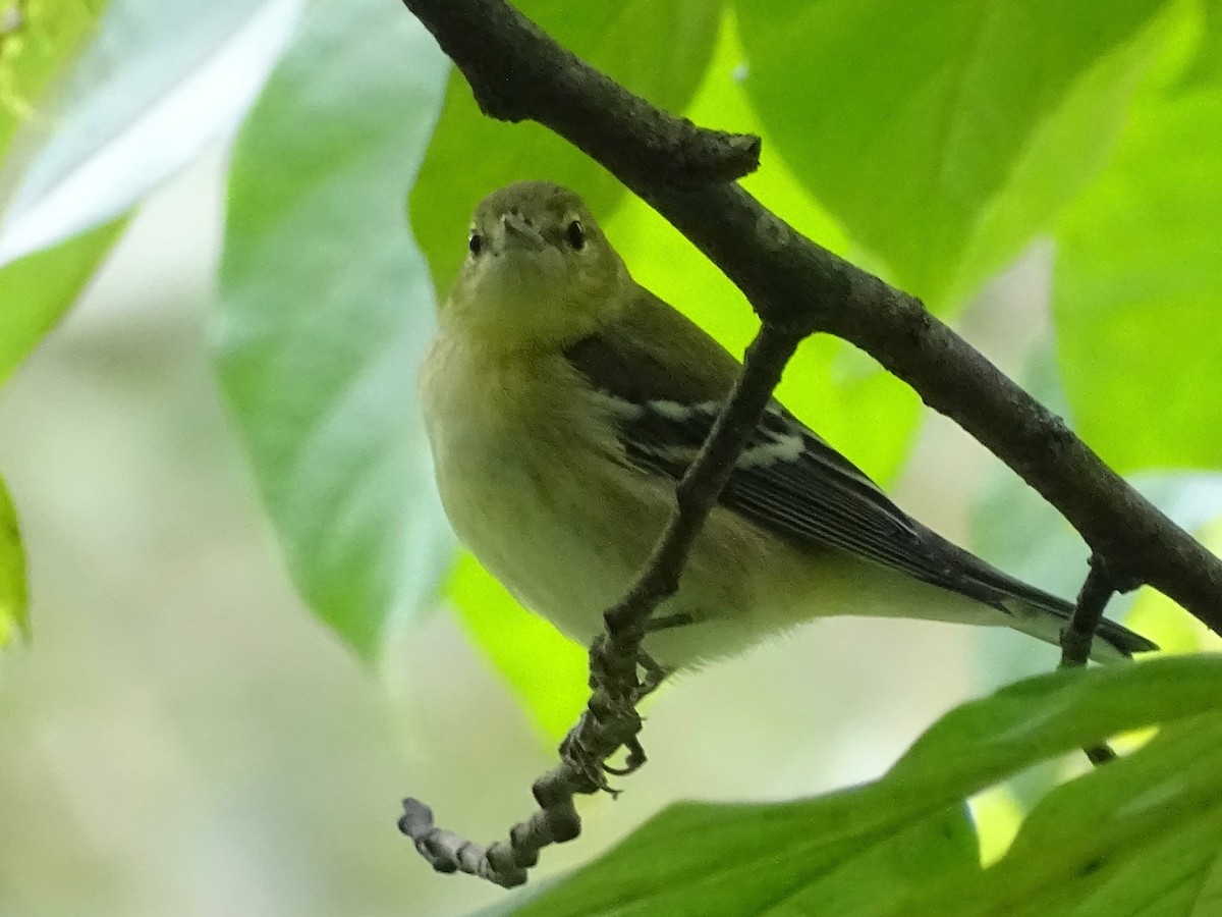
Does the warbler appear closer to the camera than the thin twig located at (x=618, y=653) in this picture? No.
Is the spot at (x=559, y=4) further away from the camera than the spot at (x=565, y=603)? No.
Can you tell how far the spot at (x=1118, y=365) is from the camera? 28.4 cm.
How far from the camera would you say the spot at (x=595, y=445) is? 30.5 cm.
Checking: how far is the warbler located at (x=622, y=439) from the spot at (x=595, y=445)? 0.7 cm.
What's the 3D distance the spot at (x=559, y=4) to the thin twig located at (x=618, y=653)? 8.1 cm.
